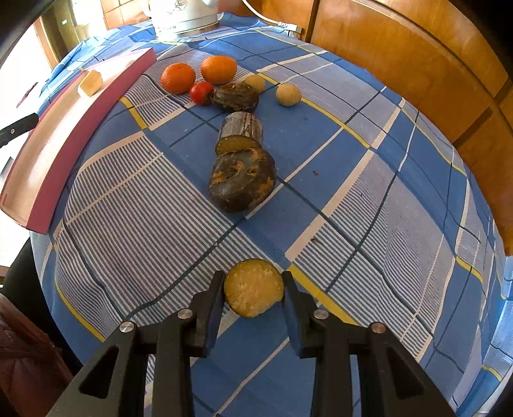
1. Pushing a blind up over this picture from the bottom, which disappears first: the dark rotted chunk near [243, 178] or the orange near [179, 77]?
the dark rotted chunk
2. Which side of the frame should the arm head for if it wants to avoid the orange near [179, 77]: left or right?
right
